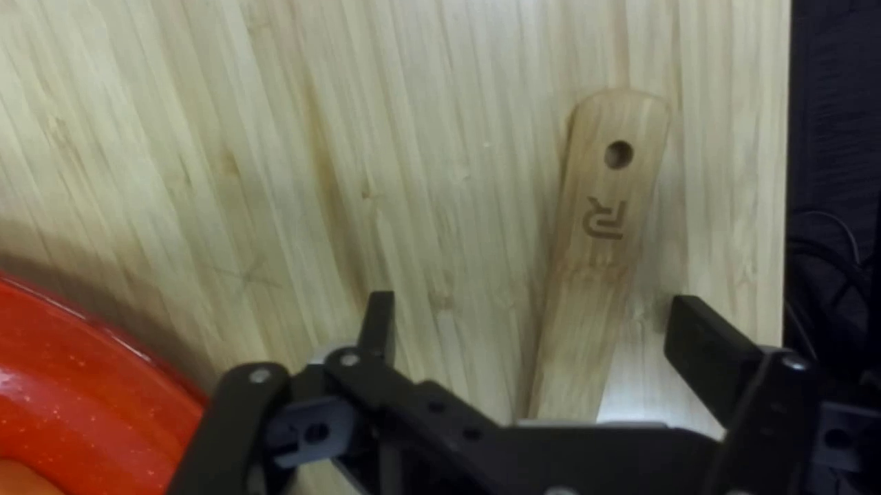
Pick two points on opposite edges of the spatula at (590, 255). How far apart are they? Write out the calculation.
Real span ≈ 2.4 cm
Opposite edges: (553, 249), (637, 263)
Apparent span = sqrt((637 - 553)^2 + (263 - 249)^2) = 85 px
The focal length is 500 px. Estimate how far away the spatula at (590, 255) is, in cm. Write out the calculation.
Depth = focal length * real span / apparent span = 500 * 2.4 / 85 = 14.1 cm
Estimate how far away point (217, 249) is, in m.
0.162
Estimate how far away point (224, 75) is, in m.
0.144
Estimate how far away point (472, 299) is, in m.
0.162
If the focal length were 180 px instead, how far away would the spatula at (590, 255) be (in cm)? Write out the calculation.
Depth = focal length * real span / apparent span = 180 * 2.4 / 85 = 5.1 cm
